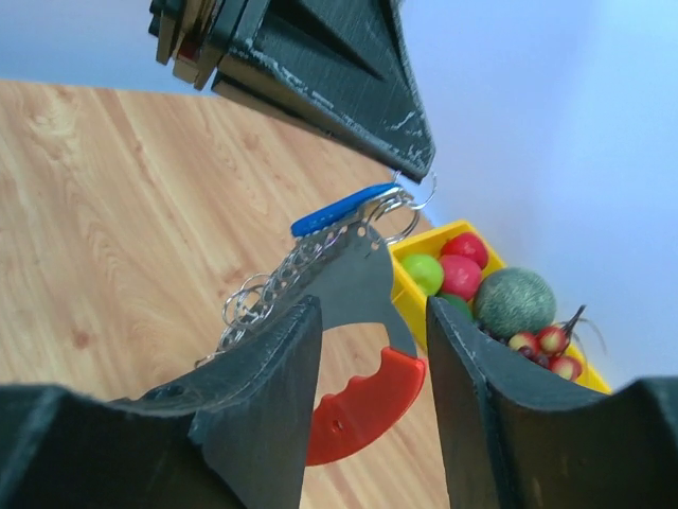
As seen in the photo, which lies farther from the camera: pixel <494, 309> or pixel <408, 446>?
Pixel <494, 309>

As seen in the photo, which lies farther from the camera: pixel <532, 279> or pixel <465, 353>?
Pixel <532, 279>

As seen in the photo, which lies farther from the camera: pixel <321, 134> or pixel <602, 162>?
Pixel <602, 162>

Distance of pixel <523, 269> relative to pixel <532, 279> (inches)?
Roughly 1 inch

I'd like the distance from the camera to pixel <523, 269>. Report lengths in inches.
Roughly 26 inches

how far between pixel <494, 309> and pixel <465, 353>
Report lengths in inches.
Roughly 23 inches

